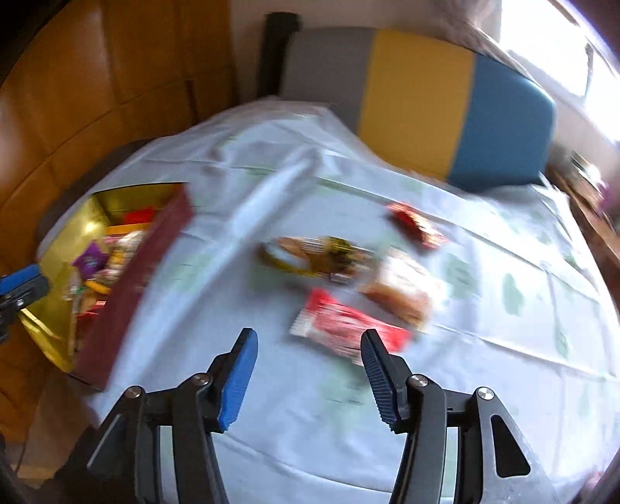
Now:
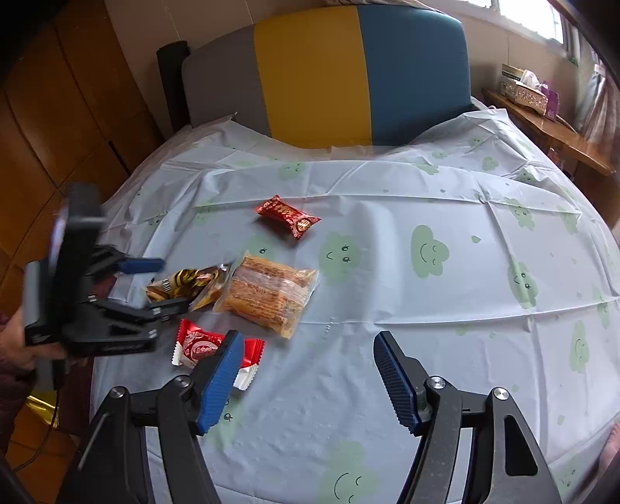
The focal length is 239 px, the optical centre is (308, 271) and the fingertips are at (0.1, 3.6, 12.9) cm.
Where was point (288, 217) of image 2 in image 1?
[422, 227]
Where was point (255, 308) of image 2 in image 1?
[405, 299]
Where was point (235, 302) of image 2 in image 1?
[385, 288]
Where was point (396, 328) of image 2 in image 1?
[492, 346]
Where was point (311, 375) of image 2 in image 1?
[438, 370]
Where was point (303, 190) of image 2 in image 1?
[425, 207]
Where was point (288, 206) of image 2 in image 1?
[422, 217]
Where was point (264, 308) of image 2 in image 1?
[413, 301]
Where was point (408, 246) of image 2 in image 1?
[500, 286]
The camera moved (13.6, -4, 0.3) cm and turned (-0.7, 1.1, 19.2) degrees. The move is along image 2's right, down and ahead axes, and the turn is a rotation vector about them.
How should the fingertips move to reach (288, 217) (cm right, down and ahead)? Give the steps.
In image 1: (422, 227)
Lens distortion: too large to triangulate
Depth by eye: about 27.1 cm
Right of the camera = (x - centre x) * depth / focal length = (288 - 308) * 27.1 / 239 = -2.3 cm
Down from the camera = (y - centre y) * depth / focal length = (217 - 271) * 27.1 / 239 = -6.1 cm
Offset = (right, down, depth) - fingertips = (-2.3, -6.1, 27.1) - (0.1, 3.6, 12.9) = (-2.4, -9.7, 14.2) cm
Would the fingertips close on that exact spot? no
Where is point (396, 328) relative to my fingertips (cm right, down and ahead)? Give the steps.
In image 1: (492, 346)
Lens distortion: too large to triangulate
Depth by eye: about 19.5 cm
Right of the camera: about 7.7 cm
Down from the camera: about 5.0 cm
Offset = (right, down, depth) - fingertips = (7.7, 5.0, 19.5) - (0.1, 3.6, 12.9) = (7.6, 1.4, 6.6) cm
Would the fingertips close on that exact spot? no
